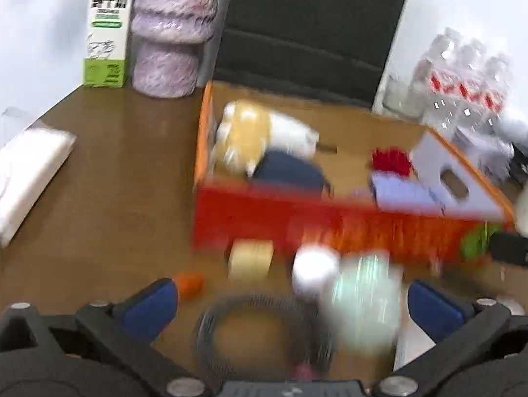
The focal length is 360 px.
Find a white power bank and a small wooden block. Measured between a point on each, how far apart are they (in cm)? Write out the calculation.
White power bank: at (27, 163), depth ≈ 27.5 cm
Small wooden block: at (252, 255), depth ≈ 27.2 cm
Difference in the image plane ≈ 23.3 cm
Depth difference = 27.5 - 27.2 = 0.3 cm
Distance = √(difference in the image plane² + depth difference²) = √(23.3² + 0.3²) = 23.3 cm
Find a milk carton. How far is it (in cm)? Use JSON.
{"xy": [111, 0], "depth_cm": 45.1}
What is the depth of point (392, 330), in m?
0.231
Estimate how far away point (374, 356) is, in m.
0.242
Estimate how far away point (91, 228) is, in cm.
27.4
